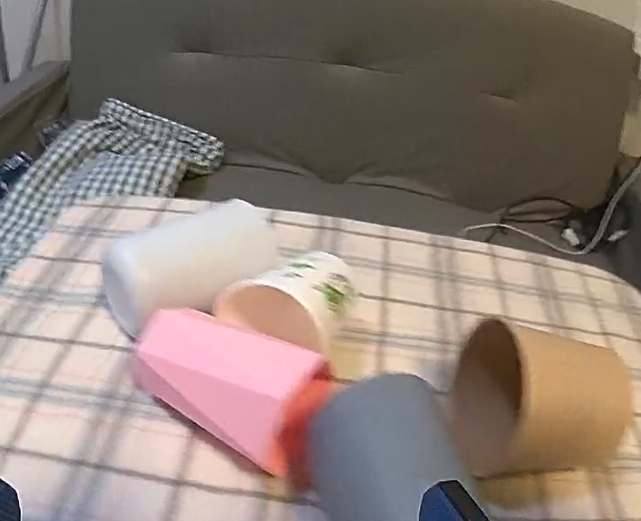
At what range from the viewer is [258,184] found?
1.00 m

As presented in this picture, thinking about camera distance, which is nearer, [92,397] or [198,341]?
[198,341]

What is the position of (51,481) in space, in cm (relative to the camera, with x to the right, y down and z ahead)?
(-13.8, 11.4, 23.5)

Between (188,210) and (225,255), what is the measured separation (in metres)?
0.17

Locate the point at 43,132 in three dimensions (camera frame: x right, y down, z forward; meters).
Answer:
(-0.557, -0.285, 0.984)

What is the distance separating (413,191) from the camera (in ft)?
3.51

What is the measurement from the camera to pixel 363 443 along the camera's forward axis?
224 mm

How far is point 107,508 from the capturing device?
0.754ft

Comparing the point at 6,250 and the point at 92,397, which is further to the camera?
the point at 6,250

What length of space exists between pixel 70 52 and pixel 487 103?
0.86 metres

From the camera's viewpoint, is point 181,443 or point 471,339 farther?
point 471,339

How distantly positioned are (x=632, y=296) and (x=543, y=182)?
1.931 feet

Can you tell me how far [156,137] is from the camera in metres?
1.01

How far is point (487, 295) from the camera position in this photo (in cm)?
44.2

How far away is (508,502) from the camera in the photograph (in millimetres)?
272

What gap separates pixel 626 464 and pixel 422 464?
20.2 cm

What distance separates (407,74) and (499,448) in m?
0.84

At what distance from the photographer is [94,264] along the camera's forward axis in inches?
15.74

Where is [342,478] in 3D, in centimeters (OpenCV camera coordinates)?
(1.2, 9.5, 22.2)

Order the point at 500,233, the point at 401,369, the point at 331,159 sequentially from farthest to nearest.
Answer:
1. the point at 331,159
2. the point at 500,233
3. the point at 401,369

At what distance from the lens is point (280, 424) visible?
236 millimetres

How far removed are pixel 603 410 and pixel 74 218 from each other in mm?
444

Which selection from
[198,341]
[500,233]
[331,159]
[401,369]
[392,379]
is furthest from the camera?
[331,159]
